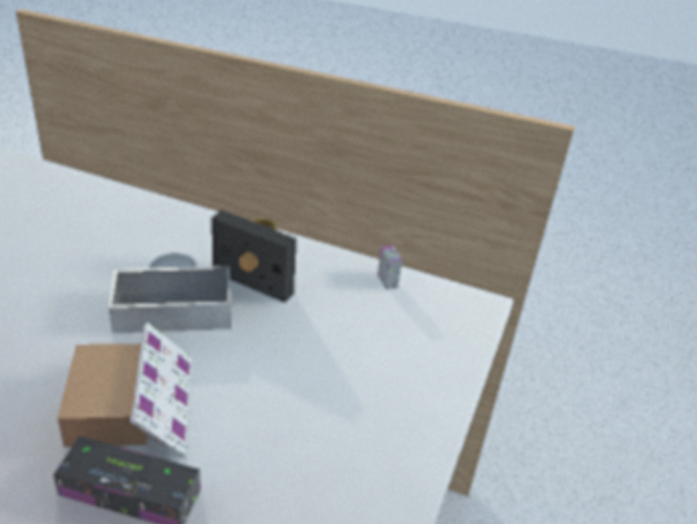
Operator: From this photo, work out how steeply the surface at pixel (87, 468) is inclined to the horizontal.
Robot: 0°
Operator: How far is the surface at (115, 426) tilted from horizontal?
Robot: 87°
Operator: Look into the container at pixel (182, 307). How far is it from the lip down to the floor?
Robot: 4.6 cm
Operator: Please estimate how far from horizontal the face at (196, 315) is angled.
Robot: 89°
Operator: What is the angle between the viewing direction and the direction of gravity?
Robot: 54°
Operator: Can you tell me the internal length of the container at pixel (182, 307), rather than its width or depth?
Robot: 16.7 cm
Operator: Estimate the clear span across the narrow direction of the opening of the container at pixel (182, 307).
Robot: 8.2 cm
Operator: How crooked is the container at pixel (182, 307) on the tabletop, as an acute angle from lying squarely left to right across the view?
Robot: 9°
